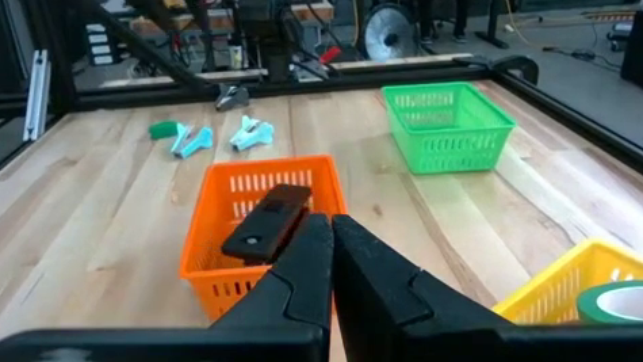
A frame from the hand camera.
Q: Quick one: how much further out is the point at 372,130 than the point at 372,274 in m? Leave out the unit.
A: 0.505
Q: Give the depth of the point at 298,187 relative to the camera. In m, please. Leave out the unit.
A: 0.368
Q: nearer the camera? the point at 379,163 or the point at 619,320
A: point at 619,320
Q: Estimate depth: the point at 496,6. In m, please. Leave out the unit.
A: 3.391
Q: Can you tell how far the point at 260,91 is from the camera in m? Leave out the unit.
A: 0.714
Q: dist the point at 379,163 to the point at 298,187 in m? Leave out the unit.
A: 0.163
